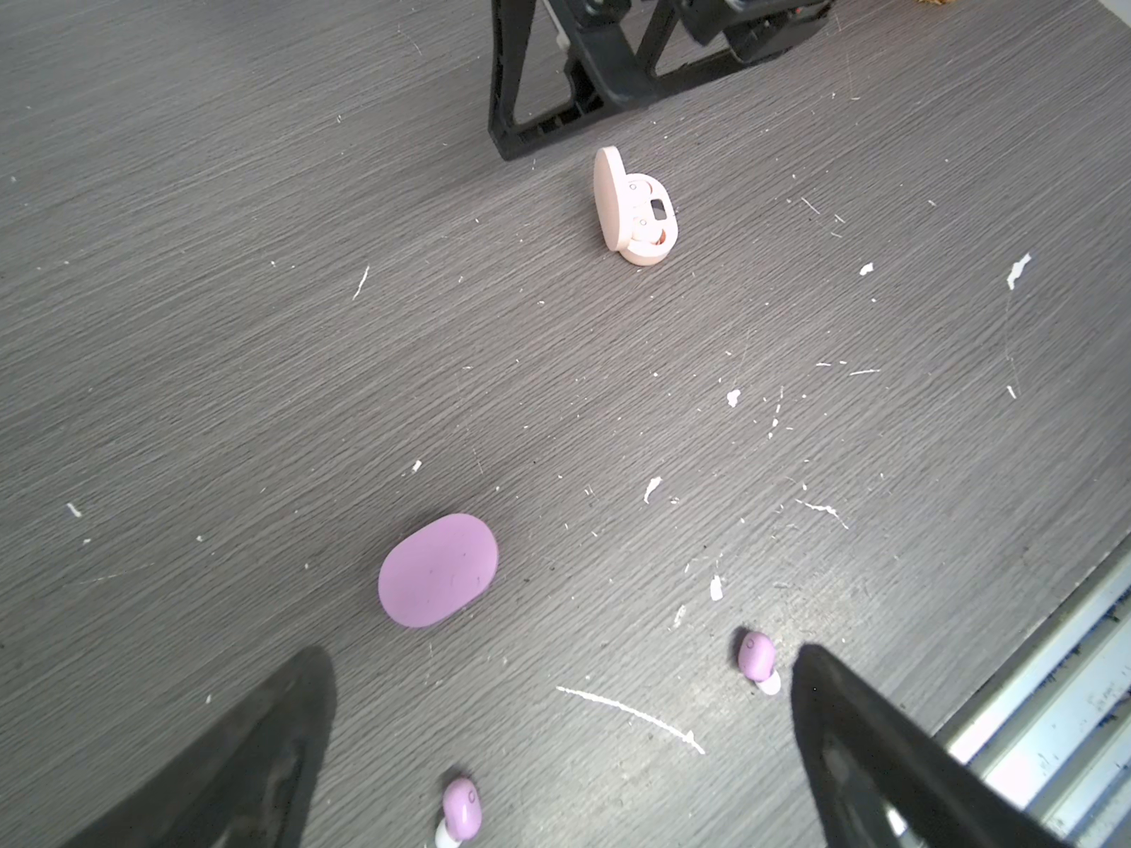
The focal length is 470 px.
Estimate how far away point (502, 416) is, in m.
0.280
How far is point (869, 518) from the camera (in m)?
0.277
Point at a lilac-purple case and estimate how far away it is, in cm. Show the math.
Position in the image: (438, 570)
Endpoints: (413, 533), (461, 608)
Apparent size = √((461 - 413)² + (608 - 533)²) = 89 px
Actual size ≈ 4.1 cm
Distance = focal length · actual size / apparent size = 470 · 4.1 / 89 = 21.7 cm
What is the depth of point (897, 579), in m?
0.268
